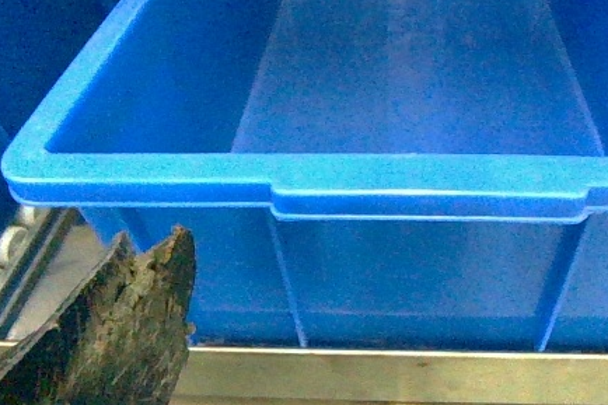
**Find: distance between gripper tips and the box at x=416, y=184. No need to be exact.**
Roughly 10 centimeters.

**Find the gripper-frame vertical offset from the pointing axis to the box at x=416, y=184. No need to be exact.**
5 centimeters down.

